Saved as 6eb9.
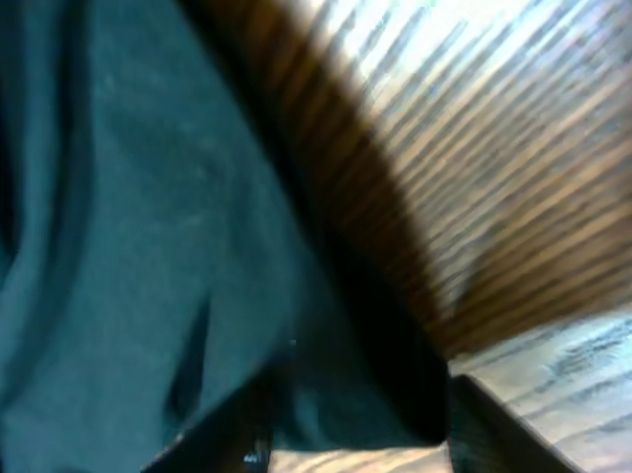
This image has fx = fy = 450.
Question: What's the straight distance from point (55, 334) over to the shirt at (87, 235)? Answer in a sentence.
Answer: The distance is about 2.3 in.

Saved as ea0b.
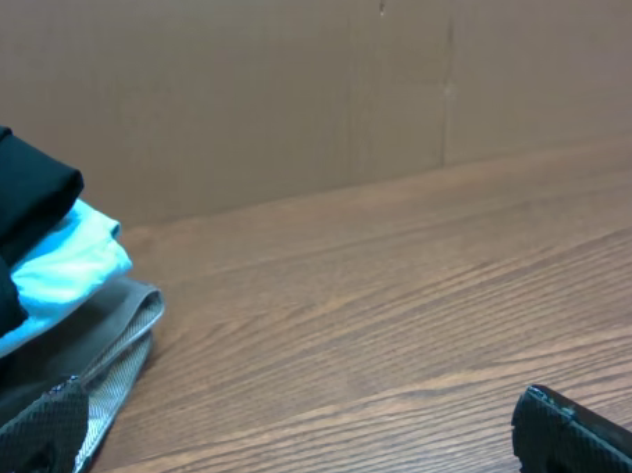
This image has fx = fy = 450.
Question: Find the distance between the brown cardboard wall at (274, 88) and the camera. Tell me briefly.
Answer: Estimated at 22.0 in.

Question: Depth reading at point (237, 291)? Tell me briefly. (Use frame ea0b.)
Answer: 17.3 in or so.

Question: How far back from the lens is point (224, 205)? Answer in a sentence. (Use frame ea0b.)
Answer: That's 24.1 in.

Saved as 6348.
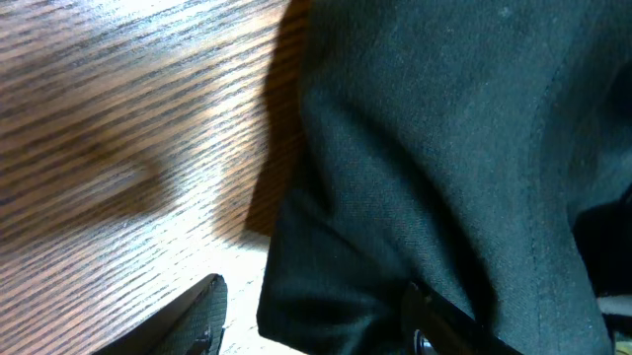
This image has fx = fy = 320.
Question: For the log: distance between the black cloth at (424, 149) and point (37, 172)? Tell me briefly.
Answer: Somewhere around 4.4 in.

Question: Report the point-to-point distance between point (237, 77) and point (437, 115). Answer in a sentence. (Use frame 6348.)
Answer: My estimate is 2.6 in.

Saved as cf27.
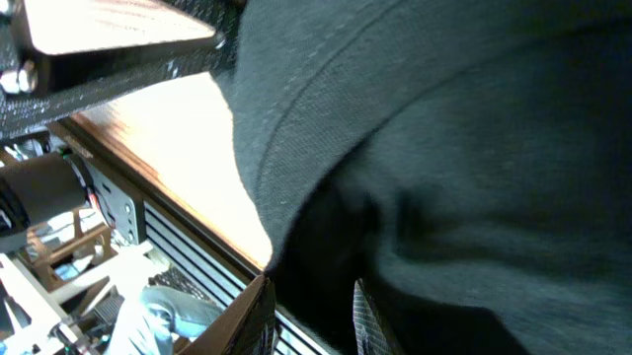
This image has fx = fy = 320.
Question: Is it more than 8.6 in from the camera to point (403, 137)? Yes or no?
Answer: no

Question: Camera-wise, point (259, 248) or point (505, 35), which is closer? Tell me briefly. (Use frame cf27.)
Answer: Point (505, 35), I think.

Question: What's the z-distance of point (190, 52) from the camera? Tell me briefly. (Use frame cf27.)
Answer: 3.8 in.

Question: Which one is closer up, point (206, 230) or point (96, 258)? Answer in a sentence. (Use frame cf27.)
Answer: Point (206, 230) is closest.

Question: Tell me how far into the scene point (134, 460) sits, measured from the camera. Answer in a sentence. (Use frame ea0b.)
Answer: It's about 11.1 in away.

